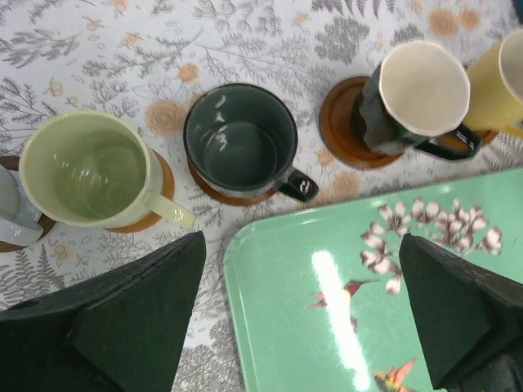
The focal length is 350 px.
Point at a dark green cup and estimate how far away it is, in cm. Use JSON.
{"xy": [239, 131], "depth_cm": 36.3}
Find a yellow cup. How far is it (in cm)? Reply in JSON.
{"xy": [520, 73], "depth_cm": 36.8}
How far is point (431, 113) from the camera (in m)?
0.304
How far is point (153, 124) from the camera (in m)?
0.362
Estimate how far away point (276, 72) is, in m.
0.394
